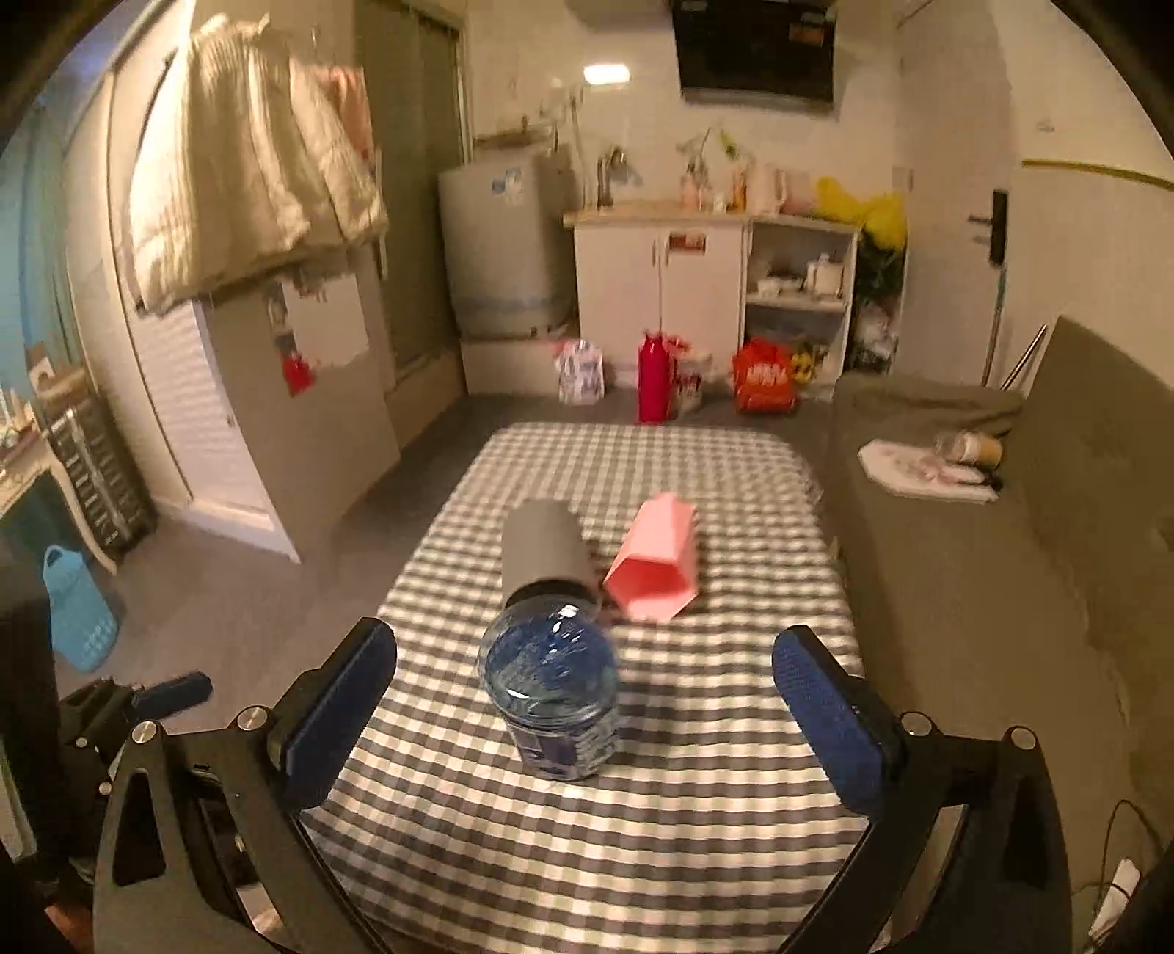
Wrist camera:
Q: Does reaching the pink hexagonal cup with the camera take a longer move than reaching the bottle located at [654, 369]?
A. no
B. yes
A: A
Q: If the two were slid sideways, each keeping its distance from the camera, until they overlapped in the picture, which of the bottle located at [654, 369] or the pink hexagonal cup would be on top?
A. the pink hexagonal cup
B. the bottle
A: A
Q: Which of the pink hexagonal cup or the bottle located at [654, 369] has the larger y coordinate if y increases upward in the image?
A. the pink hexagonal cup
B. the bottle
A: B
